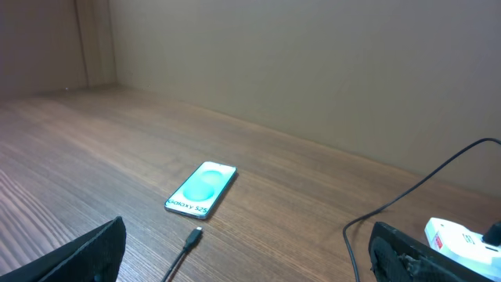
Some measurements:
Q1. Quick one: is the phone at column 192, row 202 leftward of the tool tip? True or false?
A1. true

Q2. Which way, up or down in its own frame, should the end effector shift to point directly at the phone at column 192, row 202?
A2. down

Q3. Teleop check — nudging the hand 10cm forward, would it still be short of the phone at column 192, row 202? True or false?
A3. true

